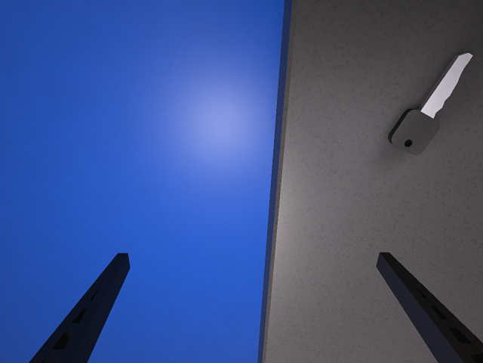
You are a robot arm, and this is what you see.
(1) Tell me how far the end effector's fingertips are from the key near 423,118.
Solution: 109 millimeters
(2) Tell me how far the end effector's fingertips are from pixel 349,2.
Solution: 120 millimeters
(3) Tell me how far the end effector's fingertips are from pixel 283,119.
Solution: 73 millimeters
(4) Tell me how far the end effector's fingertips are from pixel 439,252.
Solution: 131 millimeters
